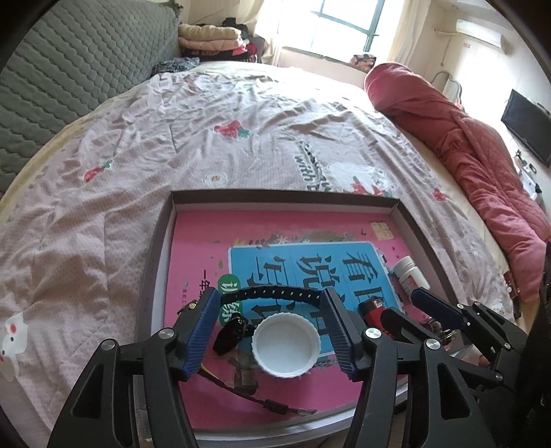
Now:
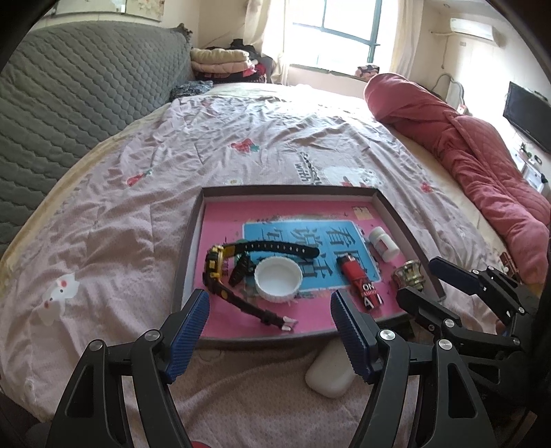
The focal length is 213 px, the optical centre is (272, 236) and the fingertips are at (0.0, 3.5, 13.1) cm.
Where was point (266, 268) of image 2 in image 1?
[268, 328]
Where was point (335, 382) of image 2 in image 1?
out of view
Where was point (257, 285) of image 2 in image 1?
[256, 356]
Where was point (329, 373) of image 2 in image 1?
out of view
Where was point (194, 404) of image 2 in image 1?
out of view
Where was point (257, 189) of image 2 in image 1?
[249, 195]
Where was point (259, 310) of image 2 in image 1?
[259, 399]
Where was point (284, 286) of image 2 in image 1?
[295, 355]
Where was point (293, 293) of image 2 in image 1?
[307, 367]
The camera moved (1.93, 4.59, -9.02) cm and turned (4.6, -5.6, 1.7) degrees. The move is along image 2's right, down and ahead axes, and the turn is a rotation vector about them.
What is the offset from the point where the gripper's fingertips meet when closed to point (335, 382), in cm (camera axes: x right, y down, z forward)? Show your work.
Match in image 1: out of view, so can't triangulate
Estimated depth ≈ 15.1 cm
Right of the camera ≈ 5.6 cm
Down from the camera ≈ 13.0 cm
From the fingertips = (right, down, depth) − fingertips = (5.6, 13.0, 15.1) − (0.0, 3.5, 13.1) = (5.6, 9.5, 2.0) cm
Between the fingers? no
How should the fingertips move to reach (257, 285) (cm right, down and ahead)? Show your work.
Match in image 1: (256, 356)
Lens distortion: too large to triangulate
Estimated depth ≈ 20.9 cm
Right of the camera = (x − centre x) × depth ÷ focal length = (257 − 272) × 20.9 ÷ 213 = -1.5 cm
Down from the camera = (y − centre y) × depth ÷ focal length = (285 − 236) × 20.9 ÷ 213 = 4.8 cm
From the fingertips = (right, down, depth) − fingertips = (-1.5, 4.8, 20.9) − (0.0, 3.5, 13.1) = (-1.5, 1.3, 7.8) cm
Between the fingers? no
